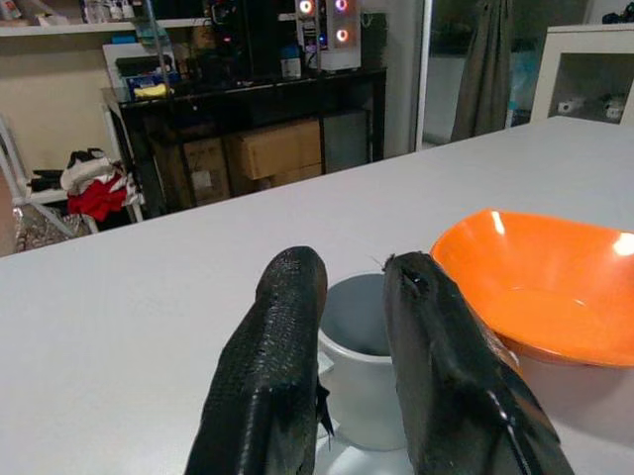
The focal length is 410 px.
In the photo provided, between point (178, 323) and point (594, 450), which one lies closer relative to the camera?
point (594, 450)

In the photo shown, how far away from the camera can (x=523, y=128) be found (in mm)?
915

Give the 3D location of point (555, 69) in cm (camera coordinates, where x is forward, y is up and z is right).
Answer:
(126.0, 52.7, 73.3)

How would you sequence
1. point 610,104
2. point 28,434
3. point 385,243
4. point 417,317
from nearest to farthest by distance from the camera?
point 417,317, point 28,434, point 385,243, point 610,104

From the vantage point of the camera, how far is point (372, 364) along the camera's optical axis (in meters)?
0.198

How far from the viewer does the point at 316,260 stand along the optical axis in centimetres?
9.1

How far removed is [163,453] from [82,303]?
0.704ft

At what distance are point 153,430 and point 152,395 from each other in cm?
3.2

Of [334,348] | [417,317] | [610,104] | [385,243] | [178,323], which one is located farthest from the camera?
[610,104]

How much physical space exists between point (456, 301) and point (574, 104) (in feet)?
5.010

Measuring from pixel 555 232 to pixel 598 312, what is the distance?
0.077m

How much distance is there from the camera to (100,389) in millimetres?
307

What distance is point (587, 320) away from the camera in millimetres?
330

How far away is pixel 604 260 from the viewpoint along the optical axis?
344mm

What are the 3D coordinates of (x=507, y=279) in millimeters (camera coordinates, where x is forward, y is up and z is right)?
(371, -38, 171)

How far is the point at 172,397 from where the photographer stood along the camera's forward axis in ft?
0.977

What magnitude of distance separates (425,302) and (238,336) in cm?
3.4

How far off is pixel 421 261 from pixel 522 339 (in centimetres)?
18.7

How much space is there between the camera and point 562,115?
4.346ft

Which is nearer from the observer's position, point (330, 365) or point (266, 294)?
point (266, 294)

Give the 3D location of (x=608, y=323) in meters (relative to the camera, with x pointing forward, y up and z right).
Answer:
(0.319, -0.067, 0.228)

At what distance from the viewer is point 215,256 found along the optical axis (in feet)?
1.552

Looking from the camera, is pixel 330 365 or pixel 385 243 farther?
pixel 385 243
